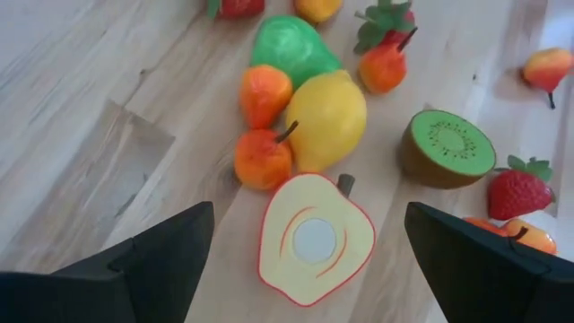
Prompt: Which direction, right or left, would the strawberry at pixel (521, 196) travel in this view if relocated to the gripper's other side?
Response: Left

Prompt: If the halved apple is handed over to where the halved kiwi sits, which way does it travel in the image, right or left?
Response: Right

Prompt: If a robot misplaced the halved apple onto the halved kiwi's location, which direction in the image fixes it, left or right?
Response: Left

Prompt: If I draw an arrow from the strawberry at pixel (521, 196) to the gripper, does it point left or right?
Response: Left

